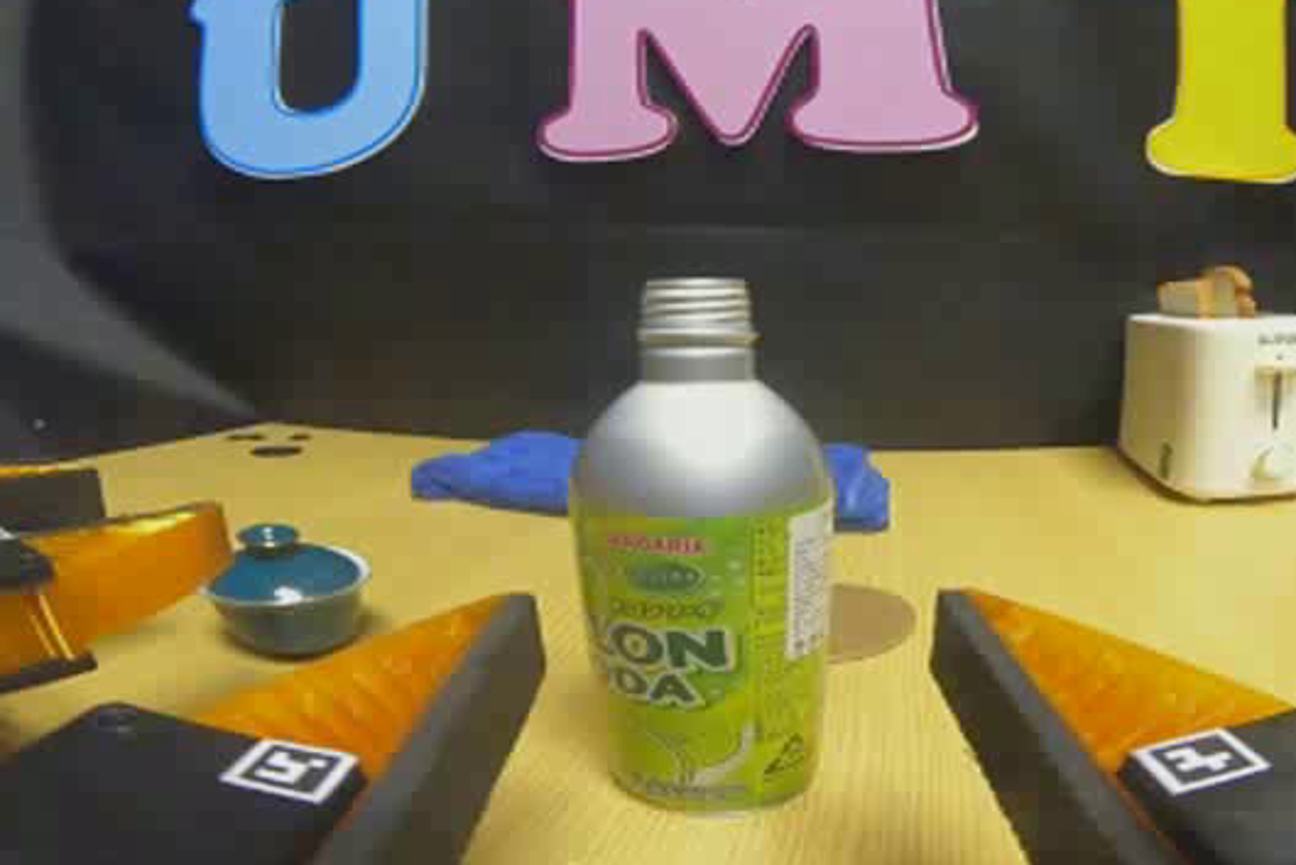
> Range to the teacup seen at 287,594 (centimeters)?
27.2 cm.
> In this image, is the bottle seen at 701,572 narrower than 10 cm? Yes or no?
Yes.
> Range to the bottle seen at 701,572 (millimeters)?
166 mm.
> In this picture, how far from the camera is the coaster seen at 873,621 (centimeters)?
34.7 cm.
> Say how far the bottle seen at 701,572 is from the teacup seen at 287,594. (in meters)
0.218 m.
